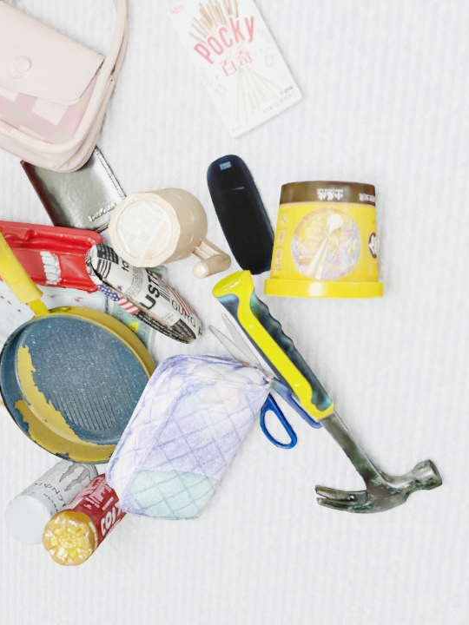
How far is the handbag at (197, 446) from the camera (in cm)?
88.0
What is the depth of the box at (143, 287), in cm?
86.7
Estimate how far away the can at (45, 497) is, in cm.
93.7
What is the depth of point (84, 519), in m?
0.88
